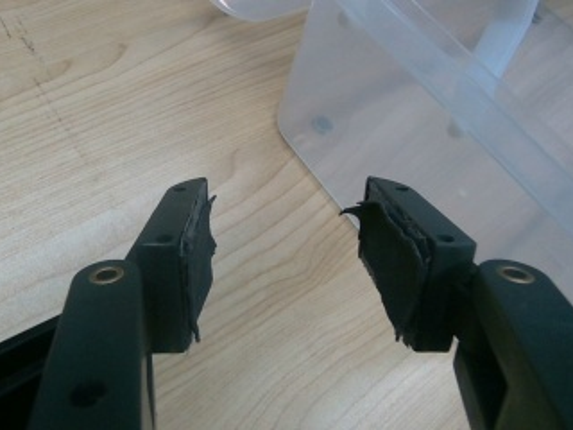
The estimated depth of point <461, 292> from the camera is 8.0 centimeters.
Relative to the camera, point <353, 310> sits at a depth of 19.0 centimeters.
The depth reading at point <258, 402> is 16.1 centimeters.
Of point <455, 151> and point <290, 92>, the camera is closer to point <455, 151>.
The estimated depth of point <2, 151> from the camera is 17.8 centimeters.
